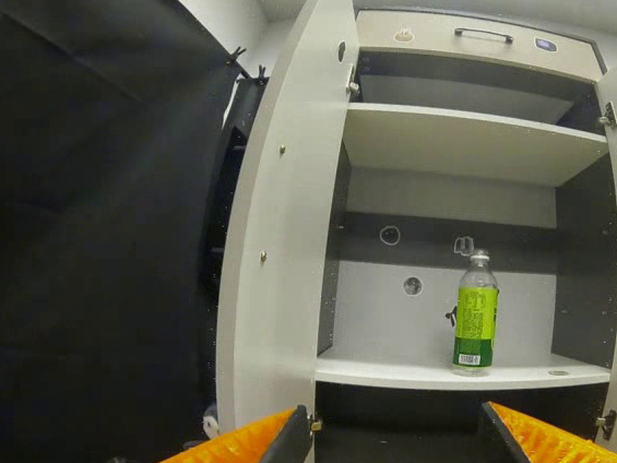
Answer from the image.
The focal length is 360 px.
[INFO] deeper object, the bottle seen at (475, 316) vs the point at (577, 253): The point at (577, 253)
[INFO] the point at (233, 57) compared to the point at (478, 460), nearer: The point at (478, 460)
[INFO] the bottle seen at (475, 316) / the point at (382, 143) distance: 36.7 centimetres
